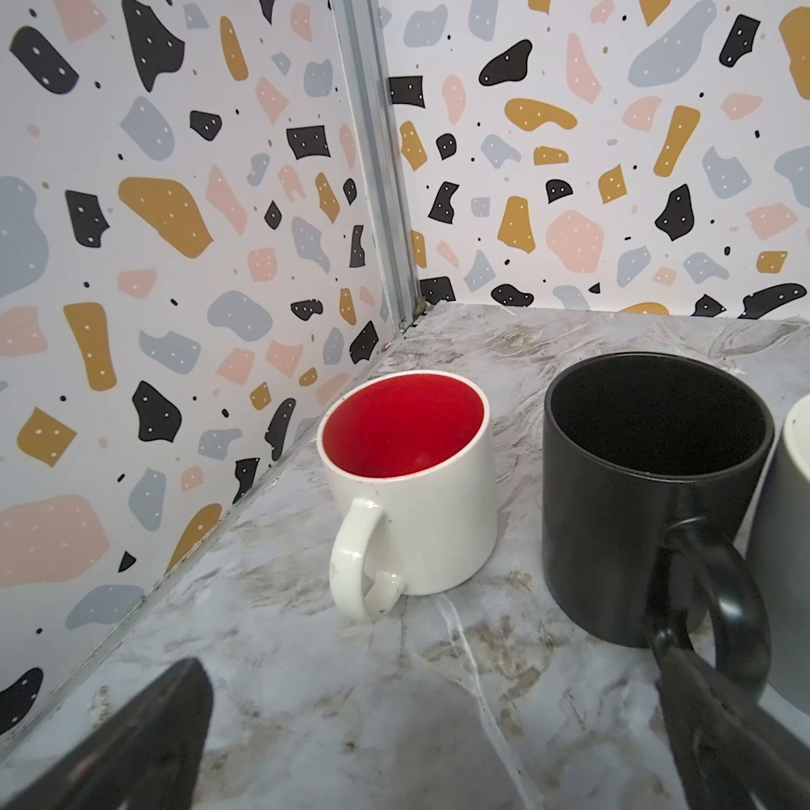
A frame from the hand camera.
Question: Please say distance from gripper finger tip until the matte black mug at x=640, y=491. Answer in centimetres.
Answer: 9.1

